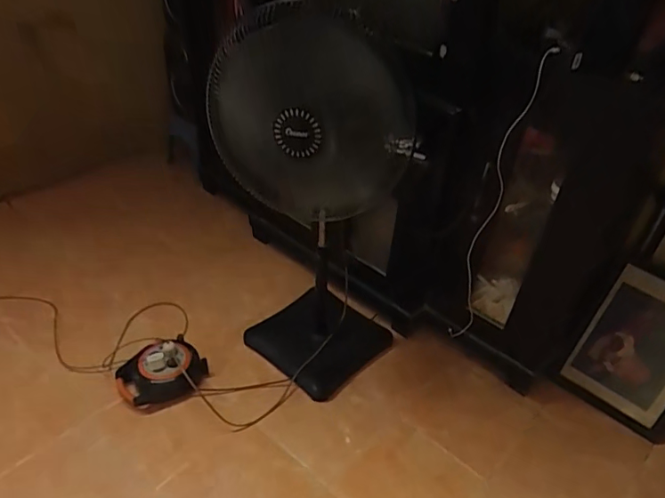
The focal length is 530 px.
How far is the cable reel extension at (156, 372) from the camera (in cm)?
151.5
